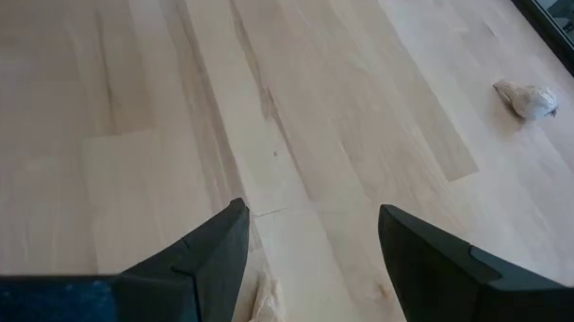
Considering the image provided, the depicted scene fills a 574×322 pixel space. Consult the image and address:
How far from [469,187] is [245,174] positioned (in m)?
0.21

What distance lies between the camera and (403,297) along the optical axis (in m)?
0.09

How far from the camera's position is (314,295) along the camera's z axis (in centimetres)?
19.9

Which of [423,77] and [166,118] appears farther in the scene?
[423,77]

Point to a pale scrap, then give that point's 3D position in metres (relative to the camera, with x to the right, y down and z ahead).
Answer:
(261, 306), at (-0.016, 0.089, 0.186)

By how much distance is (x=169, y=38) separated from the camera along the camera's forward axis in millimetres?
253

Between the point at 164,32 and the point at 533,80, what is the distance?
46.5cm

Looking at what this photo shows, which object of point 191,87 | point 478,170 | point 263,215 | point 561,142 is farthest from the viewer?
point 561,142

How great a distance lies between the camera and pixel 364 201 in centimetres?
24.2

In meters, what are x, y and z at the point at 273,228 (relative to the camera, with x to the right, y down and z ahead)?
(-0.009, 0.046, 0.210)

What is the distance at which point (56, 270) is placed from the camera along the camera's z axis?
16.3cm

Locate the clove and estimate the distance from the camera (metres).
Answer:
(527, 98), 0.341 metres

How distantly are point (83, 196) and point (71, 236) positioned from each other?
2.4cm

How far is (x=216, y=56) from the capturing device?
0.850 ft

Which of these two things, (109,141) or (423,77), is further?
(423,77)

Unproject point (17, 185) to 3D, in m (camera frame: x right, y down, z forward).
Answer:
(-0.155, 0.014, 0.175)

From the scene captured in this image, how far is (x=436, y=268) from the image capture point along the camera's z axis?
73 mm

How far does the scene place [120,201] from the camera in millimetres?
188

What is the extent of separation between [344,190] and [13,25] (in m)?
0.27
